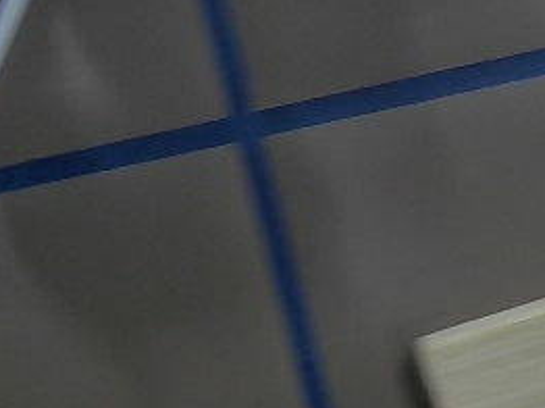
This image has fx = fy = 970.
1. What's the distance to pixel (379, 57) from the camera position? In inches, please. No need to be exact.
Roughly 14 in
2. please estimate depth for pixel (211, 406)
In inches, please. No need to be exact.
Roughly 15 in
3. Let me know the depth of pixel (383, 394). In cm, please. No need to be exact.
Roughly 38 cm
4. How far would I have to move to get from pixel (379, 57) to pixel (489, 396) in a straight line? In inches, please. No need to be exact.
Roughly 5 in
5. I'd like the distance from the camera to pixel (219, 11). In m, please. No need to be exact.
Roughly 0.37 m
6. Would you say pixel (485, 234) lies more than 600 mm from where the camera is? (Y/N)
N
